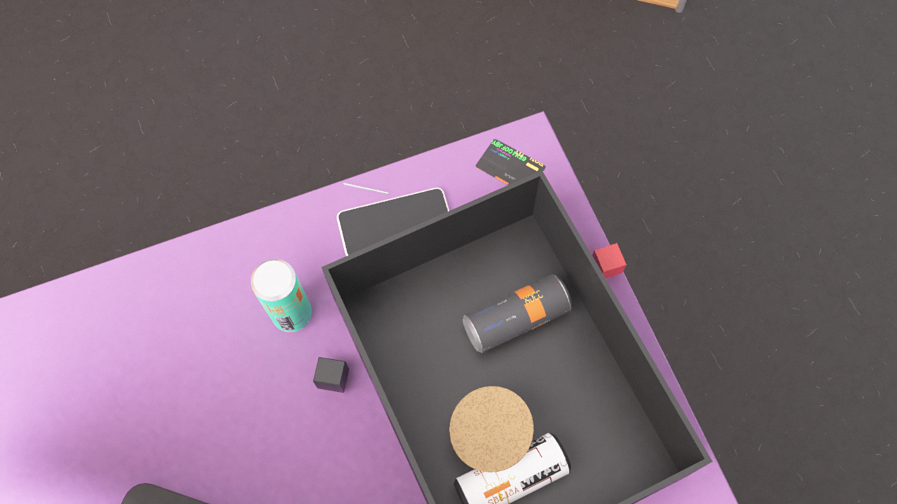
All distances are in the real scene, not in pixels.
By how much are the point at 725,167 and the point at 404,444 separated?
1.543 metres

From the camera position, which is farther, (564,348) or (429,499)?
(564,348)

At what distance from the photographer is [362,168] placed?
2.259m

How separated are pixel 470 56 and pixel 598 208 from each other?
55.5 cm

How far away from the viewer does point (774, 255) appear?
84.92 inches

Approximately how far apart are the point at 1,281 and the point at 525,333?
1.563 metres

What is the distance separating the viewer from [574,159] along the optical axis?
89.06 inches

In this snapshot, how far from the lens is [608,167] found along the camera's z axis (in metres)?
2.253

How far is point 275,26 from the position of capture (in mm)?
2427

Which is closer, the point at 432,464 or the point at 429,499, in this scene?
the point at 429,499

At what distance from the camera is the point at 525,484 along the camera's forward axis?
1.026m

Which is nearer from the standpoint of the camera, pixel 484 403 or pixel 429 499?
pixel 429 499

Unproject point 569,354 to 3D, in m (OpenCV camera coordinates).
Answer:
(0.156, 0.132, 1.133)

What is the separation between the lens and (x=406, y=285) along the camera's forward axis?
1.171 meters

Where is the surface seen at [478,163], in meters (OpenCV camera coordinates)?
(0.043, -0.125, 1.241)

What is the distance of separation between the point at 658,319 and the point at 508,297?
3.533 feet

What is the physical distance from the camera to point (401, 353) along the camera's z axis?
1.136 metres
